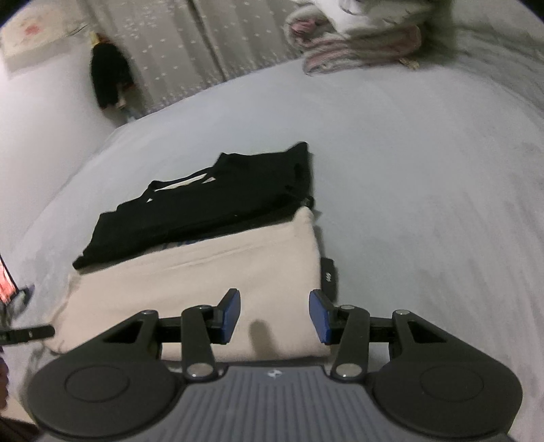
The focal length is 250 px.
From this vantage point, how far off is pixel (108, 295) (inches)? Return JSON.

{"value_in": 9.7}

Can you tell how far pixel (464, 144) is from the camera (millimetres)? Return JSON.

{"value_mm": 255}

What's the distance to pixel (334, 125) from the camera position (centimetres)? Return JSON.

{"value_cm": 40.3}

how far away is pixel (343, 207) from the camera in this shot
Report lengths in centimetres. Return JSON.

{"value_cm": 25.9}

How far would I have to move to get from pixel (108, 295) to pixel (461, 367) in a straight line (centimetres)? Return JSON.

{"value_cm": 31.7}

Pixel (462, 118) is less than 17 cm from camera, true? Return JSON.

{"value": false}

